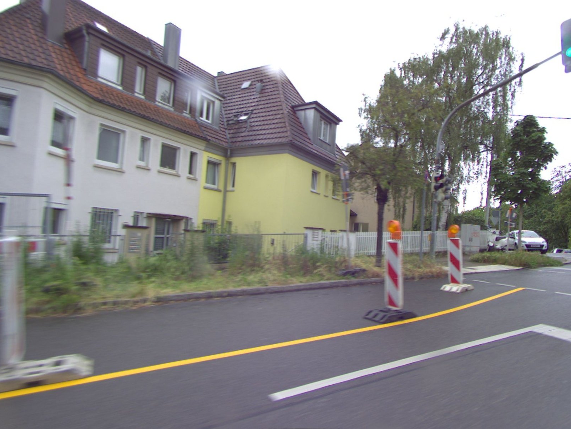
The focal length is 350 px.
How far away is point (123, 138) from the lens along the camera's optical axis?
555 inches

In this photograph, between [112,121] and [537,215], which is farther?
[537,215]

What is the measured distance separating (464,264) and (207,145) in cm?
1255

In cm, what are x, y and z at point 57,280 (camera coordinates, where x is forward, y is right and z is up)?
(597, -374, -104)

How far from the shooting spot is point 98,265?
7050 millimetres

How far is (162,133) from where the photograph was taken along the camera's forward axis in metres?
15.5

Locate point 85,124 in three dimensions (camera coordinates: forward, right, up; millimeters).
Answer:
(12834, -7056, 3058)

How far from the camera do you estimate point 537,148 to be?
1377 cm

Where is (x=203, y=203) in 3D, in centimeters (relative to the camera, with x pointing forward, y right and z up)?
(1755, -402, 53)

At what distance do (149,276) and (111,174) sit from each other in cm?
794

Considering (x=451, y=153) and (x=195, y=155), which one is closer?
(x=451, y=153)

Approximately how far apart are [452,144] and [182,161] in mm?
12231

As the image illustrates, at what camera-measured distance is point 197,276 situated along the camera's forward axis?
8.42 meters

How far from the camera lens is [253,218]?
686 inches

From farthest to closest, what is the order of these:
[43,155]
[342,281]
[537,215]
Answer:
[537,215] → [43,155] → [342,281]

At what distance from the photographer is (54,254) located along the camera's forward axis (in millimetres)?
6434

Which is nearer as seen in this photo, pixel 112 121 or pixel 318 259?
pixel 318 259

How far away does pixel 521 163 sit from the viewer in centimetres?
1369

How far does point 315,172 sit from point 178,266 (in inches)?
489

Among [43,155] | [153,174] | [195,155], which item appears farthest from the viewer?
[195,155]

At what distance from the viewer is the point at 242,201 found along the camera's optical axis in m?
17.9

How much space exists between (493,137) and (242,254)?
13.9 meters

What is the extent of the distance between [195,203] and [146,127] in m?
4.03
